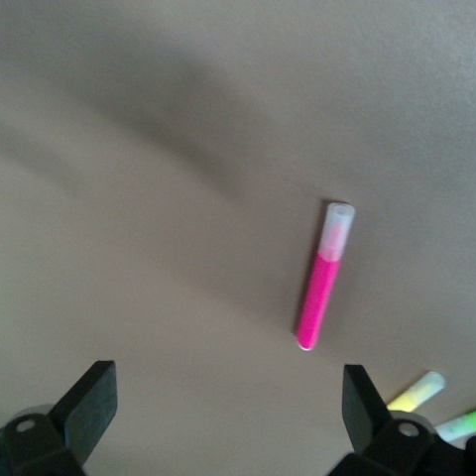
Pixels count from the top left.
The true width of the pink marker is 1.5 cm.
The estimated depth of the pink marker from the camera is 22.5 cm.
